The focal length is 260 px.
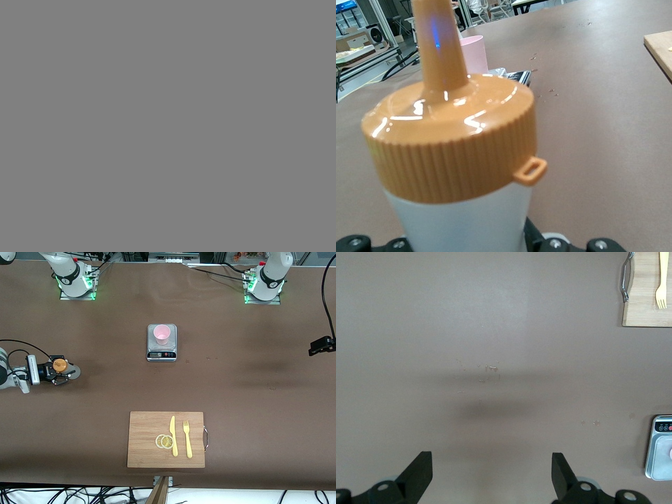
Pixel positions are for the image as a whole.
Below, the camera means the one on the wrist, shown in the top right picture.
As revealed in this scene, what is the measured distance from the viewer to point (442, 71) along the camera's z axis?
0.075 metres

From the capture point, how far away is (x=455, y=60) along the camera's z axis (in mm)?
76

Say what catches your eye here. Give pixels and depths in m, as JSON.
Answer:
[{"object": "sauce", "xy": [456, 184], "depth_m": 0.067}, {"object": "pink cup", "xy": [472, 54], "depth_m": 0.492}]

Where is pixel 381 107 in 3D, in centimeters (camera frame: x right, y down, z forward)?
(-3.5, -0.5, 7.6)

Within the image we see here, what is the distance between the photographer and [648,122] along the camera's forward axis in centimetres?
33.8

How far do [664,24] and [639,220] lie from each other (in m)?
0.656

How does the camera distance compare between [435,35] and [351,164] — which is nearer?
[435,35]

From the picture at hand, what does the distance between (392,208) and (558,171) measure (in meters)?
0.206

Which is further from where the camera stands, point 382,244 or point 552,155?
point 552,155

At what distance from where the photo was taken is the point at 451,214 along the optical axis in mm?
71

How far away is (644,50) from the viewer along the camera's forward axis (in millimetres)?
563

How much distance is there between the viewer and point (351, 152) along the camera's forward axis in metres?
0.501

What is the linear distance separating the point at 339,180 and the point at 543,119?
335 mm

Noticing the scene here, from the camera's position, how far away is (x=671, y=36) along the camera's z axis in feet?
1.800

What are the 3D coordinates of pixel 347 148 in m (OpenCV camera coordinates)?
(-0.307, 0.044, 0.521)

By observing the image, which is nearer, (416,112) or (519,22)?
(416,112)

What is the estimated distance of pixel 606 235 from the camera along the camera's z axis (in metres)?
0.218

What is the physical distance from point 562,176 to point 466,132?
24.8 centimetres
